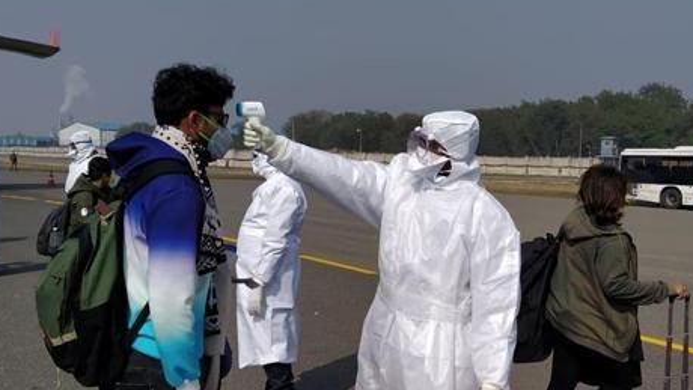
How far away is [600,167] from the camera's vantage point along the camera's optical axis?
150 inches

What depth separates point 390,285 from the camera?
2.82 meters

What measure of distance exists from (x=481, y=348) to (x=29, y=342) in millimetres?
5129

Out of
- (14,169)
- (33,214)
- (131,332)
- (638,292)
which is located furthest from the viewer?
(14,169)

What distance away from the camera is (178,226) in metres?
2.23

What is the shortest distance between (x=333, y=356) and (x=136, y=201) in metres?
4.11

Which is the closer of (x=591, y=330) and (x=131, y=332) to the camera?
(x=131, y=332)

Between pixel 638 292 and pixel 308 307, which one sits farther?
pixel 308 307

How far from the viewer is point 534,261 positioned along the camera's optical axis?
372 centimetres

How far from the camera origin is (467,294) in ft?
8.91

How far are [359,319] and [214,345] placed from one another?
500 centimetres

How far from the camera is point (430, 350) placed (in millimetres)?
2652

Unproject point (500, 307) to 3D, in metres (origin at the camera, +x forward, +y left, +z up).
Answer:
(2.63, -0.54, -0.39)

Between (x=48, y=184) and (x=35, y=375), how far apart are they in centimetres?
2845

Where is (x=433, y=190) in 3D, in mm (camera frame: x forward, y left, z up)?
(2840, -325, 17)

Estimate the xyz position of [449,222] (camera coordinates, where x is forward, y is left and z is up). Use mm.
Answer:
(2722, -371, -98)

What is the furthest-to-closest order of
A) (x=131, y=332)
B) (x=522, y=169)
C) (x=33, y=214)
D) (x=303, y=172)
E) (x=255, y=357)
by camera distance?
(x=522, y=169) → (x=33, y=214) → (x=255, y=357) → (x=303, y=172) → (x=131, y=332)

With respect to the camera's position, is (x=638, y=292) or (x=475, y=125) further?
(x=638, y=292)

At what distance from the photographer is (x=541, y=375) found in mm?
5637

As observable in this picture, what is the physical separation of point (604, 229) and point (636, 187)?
88.1ft

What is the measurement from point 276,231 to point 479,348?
2130 mm

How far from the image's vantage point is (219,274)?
2.60 metres

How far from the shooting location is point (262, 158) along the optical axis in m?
4.70
